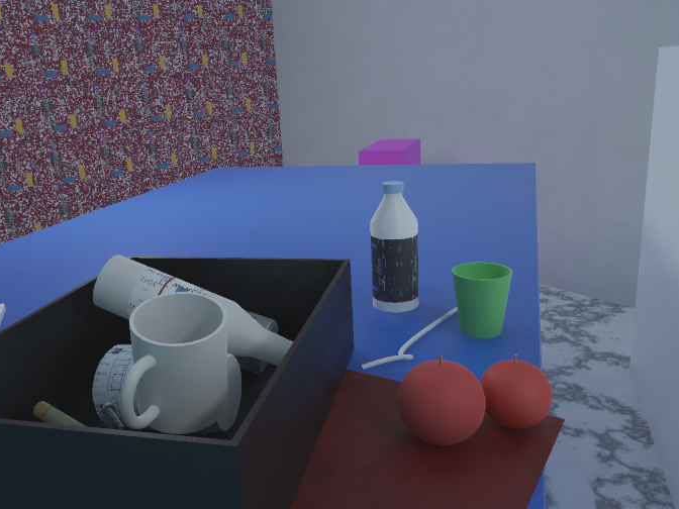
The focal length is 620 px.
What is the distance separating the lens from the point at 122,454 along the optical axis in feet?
1.338

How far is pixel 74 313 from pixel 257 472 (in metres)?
0.372

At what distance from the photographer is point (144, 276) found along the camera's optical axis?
63.7 cm

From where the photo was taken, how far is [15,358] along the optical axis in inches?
23.61

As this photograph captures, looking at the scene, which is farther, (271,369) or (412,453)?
(271,369)

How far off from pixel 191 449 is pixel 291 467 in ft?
0.456

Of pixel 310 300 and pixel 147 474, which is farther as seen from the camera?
pixel 310 300

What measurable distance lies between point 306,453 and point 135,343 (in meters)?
0.188

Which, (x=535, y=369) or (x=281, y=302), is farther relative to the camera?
(x=281, y=302)

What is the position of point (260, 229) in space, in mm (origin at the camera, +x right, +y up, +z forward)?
(-185, 57, 1439)

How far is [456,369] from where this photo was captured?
1.899 feet

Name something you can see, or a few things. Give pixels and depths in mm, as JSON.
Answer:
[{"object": "bottle", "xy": [394, 252], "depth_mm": 889}, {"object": "cup", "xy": [481, 297], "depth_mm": 794}, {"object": "mug", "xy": [177, 371], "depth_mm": 480}]

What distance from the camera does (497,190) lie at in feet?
5.693

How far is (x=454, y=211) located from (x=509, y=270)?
713mm

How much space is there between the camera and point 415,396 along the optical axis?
1.856 feet

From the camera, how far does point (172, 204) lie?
5.865ft

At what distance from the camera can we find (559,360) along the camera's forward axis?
92.13 inches

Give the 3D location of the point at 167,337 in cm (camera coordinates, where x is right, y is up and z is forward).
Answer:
(-15.4, -7.5, 54.9)
